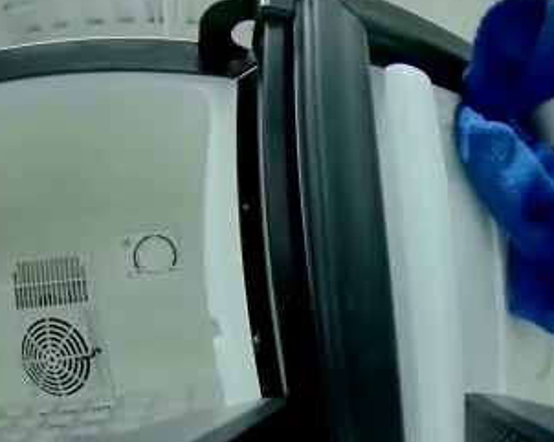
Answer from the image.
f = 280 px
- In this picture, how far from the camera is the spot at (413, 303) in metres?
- Maybe 0.074 m.
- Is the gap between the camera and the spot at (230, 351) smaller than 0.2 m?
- Yes
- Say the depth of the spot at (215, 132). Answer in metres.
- The depth is 0.130 m.
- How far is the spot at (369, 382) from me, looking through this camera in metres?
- Its depth is about 0.080 m.
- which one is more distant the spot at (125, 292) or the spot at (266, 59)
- The spot at (125, 292) is the more distant one.
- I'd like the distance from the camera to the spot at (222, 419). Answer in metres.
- That's 0.087 m.
